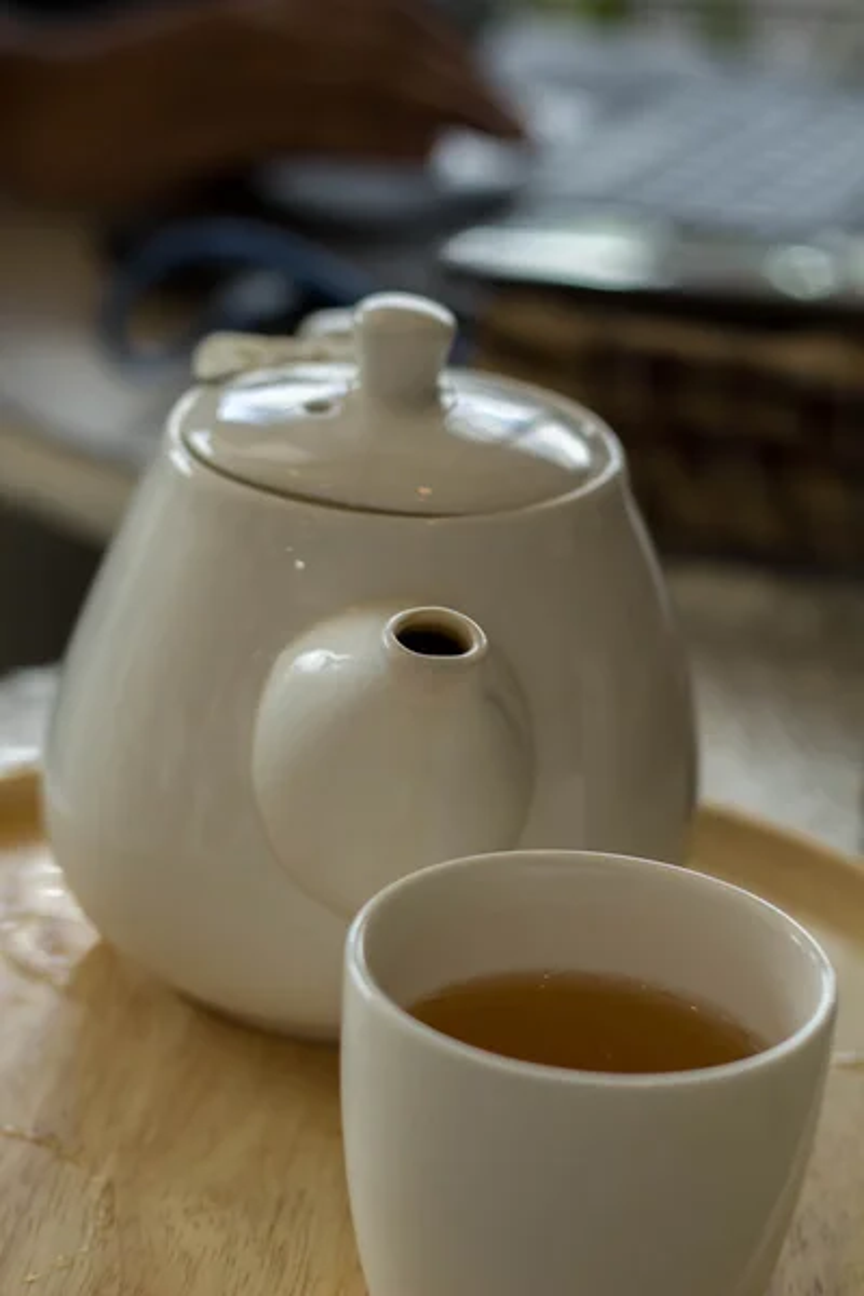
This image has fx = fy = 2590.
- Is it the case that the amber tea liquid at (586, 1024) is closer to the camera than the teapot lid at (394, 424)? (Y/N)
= Y.
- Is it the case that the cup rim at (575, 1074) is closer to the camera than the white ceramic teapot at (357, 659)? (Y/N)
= Y.
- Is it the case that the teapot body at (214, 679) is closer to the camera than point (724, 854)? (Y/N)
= Y.
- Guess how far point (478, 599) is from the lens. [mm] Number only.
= 466
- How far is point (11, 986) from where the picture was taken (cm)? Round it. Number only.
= 52
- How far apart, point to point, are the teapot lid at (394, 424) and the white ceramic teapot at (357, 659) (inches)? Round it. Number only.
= 2
